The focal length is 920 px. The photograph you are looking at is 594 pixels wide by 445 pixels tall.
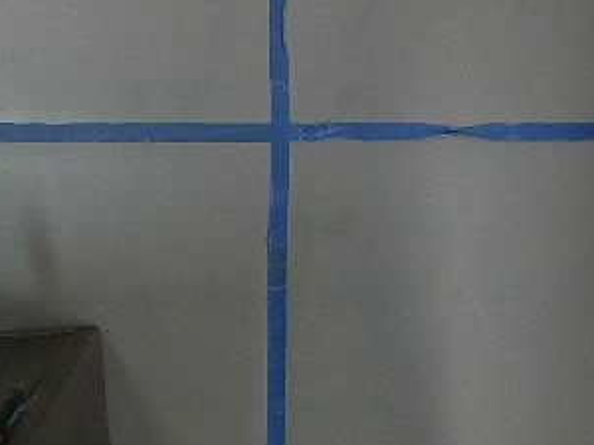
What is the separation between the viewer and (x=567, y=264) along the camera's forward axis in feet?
1.670

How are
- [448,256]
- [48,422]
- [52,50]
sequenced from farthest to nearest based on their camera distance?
[448,256], [52,50], [48,422]

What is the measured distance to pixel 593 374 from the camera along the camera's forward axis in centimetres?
52.0

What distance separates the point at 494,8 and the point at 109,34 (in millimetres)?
200

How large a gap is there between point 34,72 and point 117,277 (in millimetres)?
118

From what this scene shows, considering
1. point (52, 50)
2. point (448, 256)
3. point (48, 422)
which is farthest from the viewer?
point (448, 256)

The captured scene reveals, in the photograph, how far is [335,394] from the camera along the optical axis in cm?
51.3

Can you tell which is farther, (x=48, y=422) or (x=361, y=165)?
(x=361, y=165)

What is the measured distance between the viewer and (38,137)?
48.1 centimetres

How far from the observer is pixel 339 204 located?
49.6 cm

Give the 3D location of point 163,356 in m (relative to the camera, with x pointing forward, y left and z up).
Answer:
(0.504, 0.074, -0.074)

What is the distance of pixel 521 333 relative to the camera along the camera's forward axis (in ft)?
1.686

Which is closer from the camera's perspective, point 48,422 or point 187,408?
point 48,422

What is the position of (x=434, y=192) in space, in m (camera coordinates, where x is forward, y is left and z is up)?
(0.498, -0.073, 0.016)

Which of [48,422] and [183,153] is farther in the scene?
[183,153]

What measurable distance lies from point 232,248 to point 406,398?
0.128m

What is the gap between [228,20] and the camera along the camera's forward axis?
0.477 metres

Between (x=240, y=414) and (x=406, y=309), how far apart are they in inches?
4.28

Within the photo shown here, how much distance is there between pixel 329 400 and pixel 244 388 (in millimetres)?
48

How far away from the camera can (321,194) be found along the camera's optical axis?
0.495 meters

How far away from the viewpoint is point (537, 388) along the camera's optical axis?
52.0 cm

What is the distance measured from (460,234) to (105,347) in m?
0.202

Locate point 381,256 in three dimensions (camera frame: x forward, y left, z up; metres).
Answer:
(0.502, -0.045, -0.018)
